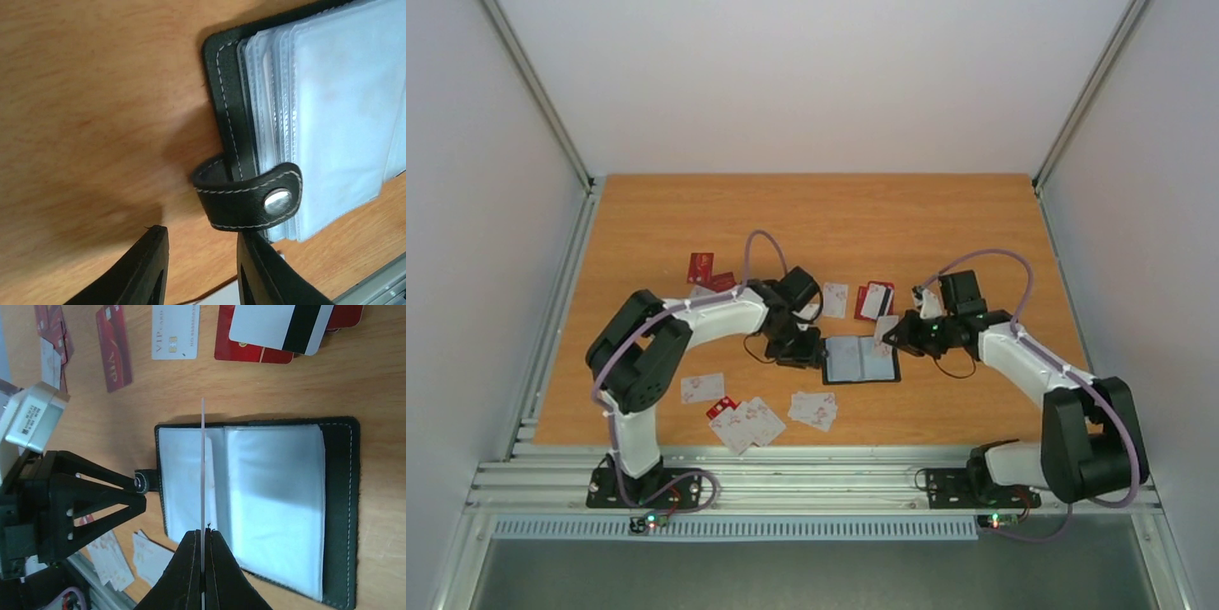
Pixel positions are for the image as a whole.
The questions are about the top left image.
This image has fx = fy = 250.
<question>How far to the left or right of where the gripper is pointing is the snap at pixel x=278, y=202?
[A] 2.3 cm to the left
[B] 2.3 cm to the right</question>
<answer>[B] 2.3 cm to the right</answer>
